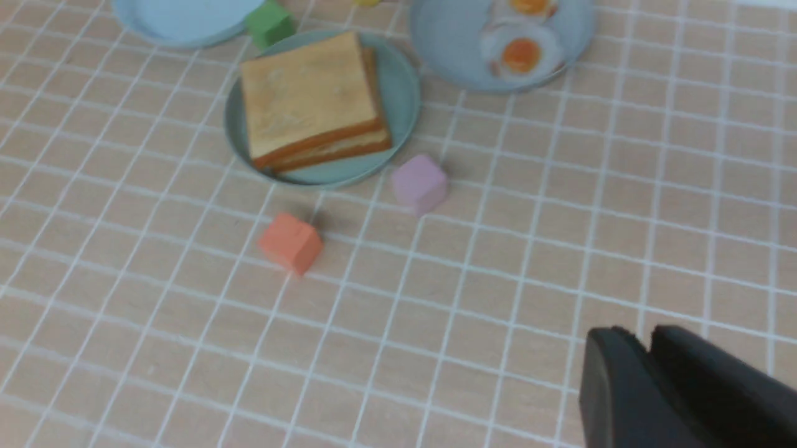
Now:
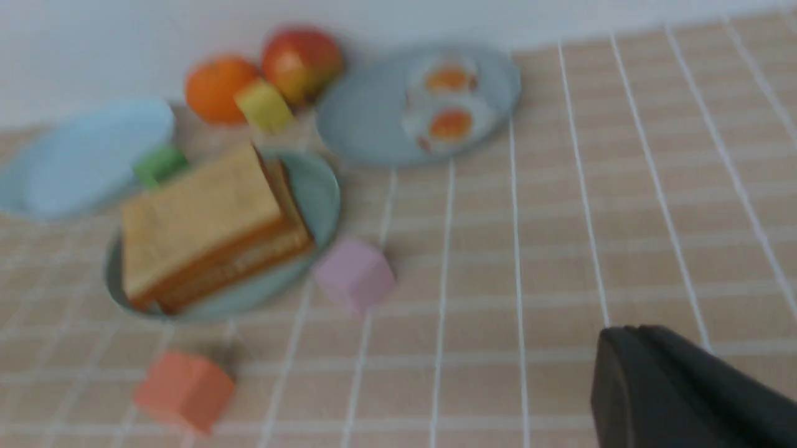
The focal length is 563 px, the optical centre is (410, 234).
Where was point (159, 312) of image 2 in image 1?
[269, 173]
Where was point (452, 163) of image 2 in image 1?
[512, 97]
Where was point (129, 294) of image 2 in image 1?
[252, 156]
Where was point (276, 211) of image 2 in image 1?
[372, 117]
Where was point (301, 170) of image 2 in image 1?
[387, 61]
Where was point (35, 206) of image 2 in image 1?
[147, 28]
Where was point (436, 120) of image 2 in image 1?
[510, 46]
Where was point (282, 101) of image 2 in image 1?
out of view
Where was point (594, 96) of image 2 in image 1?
[646, 63]
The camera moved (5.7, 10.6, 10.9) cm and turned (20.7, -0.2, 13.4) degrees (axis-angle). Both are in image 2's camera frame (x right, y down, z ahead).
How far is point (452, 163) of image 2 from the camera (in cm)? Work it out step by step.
Match in image 1: (512, 97)
Lens distortion: small
With the camera's turn undone = (512, 97) rotated by (-20.7, 0.2, -13.4) degrees = (501, 282)
Shift in y = 282 - 163 = 119 px
Pixels from centre = 282 - 234 = 48 px
Depth = (focal length * move down - pixels from centre * move ahead) / shift = (563 * 10.6 - 48 * 10.9) / 119 = (5967.8 - 523.2) / 119 = 5444.6 / 119 = 45.8 cm
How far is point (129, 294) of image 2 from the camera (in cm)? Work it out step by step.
Match in image 1: (252, 156)
Lens distortion: small
With the camera's turn undone = (252, 156) rotated by (-20.7, 0.2, -13.4) degrees = (260, 400)
Shift in x = 260 - 129 = 131 px
Pixels from centre = 260 - 410 = -150 px
Depth = (focal length * move right - pixels from centre * move ahead) / shift = (563 * 5.7 - (-150) * 10.9) / 131 = (3209.1 - (-1635)) / 131 = 4844.1 / 131 = 37.0 cm
